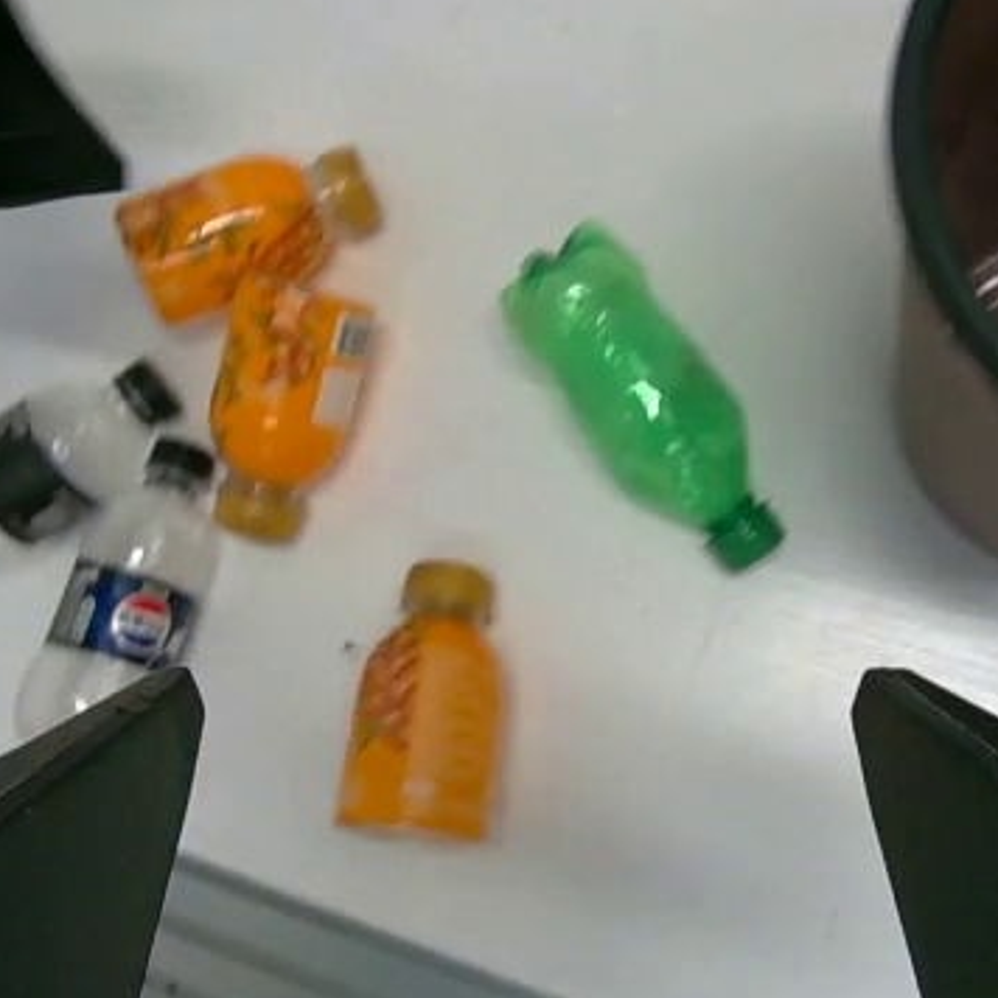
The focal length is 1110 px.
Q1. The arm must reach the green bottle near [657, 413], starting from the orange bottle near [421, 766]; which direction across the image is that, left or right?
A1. right

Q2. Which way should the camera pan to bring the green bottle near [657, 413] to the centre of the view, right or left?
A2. right

